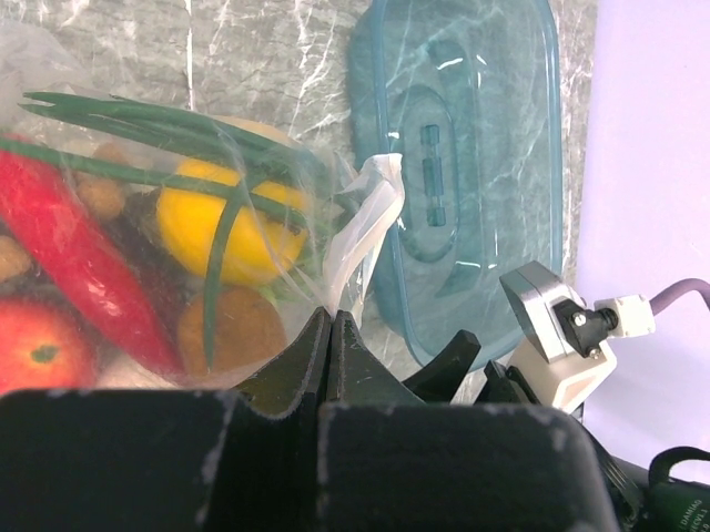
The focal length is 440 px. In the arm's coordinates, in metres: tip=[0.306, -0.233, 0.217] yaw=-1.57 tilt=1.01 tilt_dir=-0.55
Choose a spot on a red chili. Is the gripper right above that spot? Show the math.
Red chili: pixel (42, 213)
Going straight down, the gripper lands at: (202, 284)
Offset right in the picture ≈ -0.073 m
Offset up in the picture ≈ 0.038 m
Picture right, in the arm's axes = (cos(yaw), sin(yaw)) = (cos(-1.57), sin(-1.57)) = (0.001, -1.000)
Picture up, in the arm's axes = (-sin(yaw), cos(yaw)) = (1.000, 0.001)
Move = offset right * picture right + offset up * picture up = -0.073 * (0.001, -1.000) + 0.038 * (1.000, 0.001) = (0.038, 0.073) m
Goal = tip + move = (0.306, -0.233) + (0.038, 0.073) = (0.344, -0.160) m
Length of the move = sqrt(0.038^2 + 0.073^2) = 0.082 m
Lined up (within 0.02 m)? 0.082 >= 0.02, so no
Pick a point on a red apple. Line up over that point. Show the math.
Red apple: pixel (46, 351)
Going straight down, the gripper lands at: (202, 284)
Offset right in the picture ≈ -0.074 m
Offset up in the picture ≈ -0.029 m
Picture right, in the arm's axes = (cos(yaw), sin(yaw)) = (cos(-1.57), sin(-1.57)) = (0.001, -1.000)
Picture up, in the arm's axes = (-sin(yaw), cos(yaw)) = (1.000, 0.001)
Move = offset right * picture right + offset up * picture up = -0.074 * (0.001, -1.000) + (-0.029) * (1.000, 0.001) = (-0.029, 0.074) m
Goal = tip + move = (0.306, -0.233) + (-0.029, 0.074) = (0.277, -0.159) m
Length of the move = sqrt((-0.029)^2 + 0.074^2) = 0.079 m
Lined up before the move (within 0.02 m)? 0.079 >= 0.02, so no
